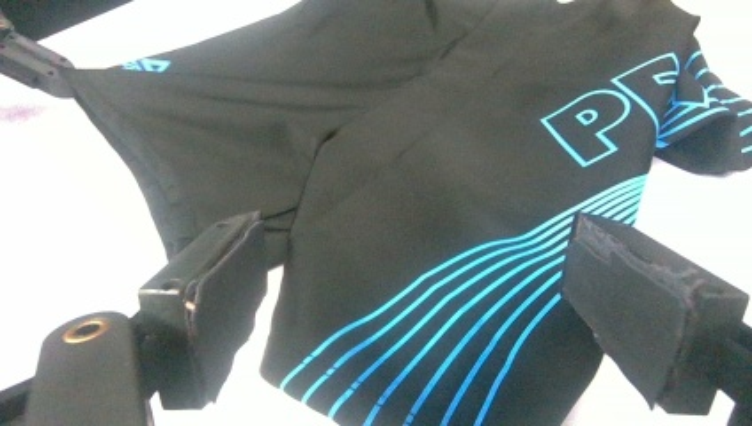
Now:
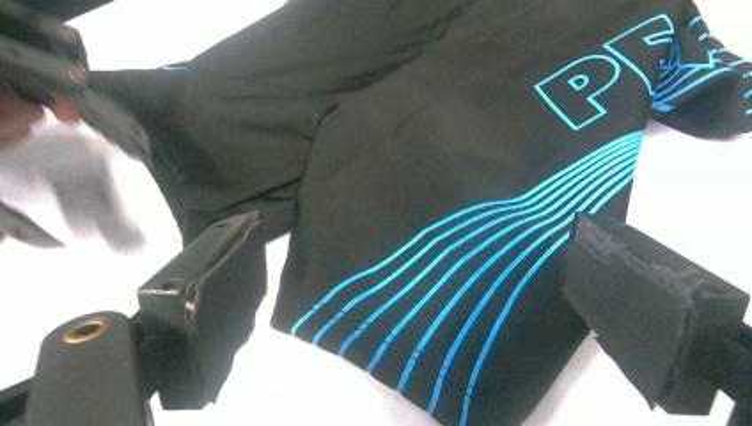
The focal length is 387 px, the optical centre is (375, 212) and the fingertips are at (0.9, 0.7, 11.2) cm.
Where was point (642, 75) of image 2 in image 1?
[652, 113]
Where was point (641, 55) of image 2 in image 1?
[650, 94]
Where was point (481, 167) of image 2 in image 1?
[485, 204]
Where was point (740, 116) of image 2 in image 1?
[736, 154]
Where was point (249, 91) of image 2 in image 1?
[242, 104]
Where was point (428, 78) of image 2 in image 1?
[431, 104]
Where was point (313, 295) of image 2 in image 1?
[304, 346]
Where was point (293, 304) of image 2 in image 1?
[284, 354]
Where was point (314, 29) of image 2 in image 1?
[313, 40]
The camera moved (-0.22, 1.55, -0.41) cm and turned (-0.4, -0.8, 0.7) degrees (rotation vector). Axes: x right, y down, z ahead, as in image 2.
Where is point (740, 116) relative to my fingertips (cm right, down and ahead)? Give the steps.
Match in image 1: (736, 154)
Lens distortion: small
Without the rotation = (736, 154) rotated by (0.4, 0.8, -0.7) degrees = (746, 146)
Shift in y = 146 - 116 = 30 px
Pixels from centre = 146 - 212 = -66 px
Depth = (focal length · move down - pixels from centre · move ahead) / shift = (387 · 1.55 - (-66) · (-0.41)) / 30 = (599.85 - 27.06) / 30 = 572.79 / 30 = 19.1 cm
Right of the camera ≈ 18.2 cm
Down from the camera ≈ -4.8 cm
From the fingertips = (right, down, depth) - fingertips = (18.2, -4.8, 19.1) - (0.9, 0.7, 11.2) = (17.3, -5.5, 7.9) cm
Between the fingers? no
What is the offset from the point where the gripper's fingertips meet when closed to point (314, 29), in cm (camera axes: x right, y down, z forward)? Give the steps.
Match in image 1: (313, 40)
Lens distortion: small
Without the rotation = (313, 40) rotated by (0.4, 0.8, -0.7) degrees = (316, 38)
Shift in y = 38 - 29 = 9 px, too small to triangulate
Depth by eye ≈ 27.7 cm
Right of the camera = (x - centre x) · depth / focal length = (314 - 375) · 27.7 / 387 = -4.4 cm
Down from the camera = (y - centre y) · depth / focal length = (29 - 212) · 27.7 / 387 = -13.1 cm
From the fingertips = (right, down, depth) - fingertips = (-4.4, -13.1, 27.7) - (0.9, 0.7, 11.2) = (-5.3, -13.8, 16.5) cm
Between the fingers? no
